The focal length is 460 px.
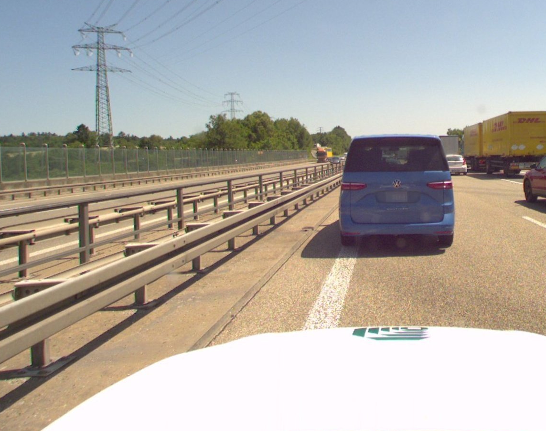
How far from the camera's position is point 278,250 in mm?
7490

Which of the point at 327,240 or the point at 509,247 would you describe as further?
the point at 327,240

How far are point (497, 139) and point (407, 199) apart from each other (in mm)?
24998

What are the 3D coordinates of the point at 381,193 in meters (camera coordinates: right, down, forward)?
(1.71, -0.32, 7.01)

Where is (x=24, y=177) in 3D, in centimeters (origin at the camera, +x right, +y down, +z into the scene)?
(-1575, -275, 3548)

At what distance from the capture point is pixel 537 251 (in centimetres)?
647

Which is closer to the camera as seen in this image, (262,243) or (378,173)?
(378,173)

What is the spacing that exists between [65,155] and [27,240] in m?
34.5

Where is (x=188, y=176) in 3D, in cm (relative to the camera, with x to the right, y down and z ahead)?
(-945, -485, 6007)

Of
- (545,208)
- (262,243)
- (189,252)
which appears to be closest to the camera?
(189,252)

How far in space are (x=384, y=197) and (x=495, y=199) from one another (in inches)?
354

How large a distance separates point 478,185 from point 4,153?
95.6ft

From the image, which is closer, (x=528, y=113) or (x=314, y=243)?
(x=314, y=243)

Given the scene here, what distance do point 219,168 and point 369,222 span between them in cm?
6419

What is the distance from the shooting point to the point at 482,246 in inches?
279

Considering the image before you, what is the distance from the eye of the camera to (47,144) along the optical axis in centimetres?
3728

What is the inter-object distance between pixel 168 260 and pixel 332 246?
3.58m

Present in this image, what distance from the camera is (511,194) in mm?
15825

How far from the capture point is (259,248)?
7706mm

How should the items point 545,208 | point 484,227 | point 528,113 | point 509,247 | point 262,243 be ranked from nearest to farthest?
point 509,247 → point 262,243 → point 484,227 → point 545,208 → point 528,113

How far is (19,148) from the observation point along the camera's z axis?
35205 millimetres

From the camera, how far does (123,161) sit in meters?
46.5

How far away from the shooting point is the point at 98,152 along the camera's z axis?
1692 inches
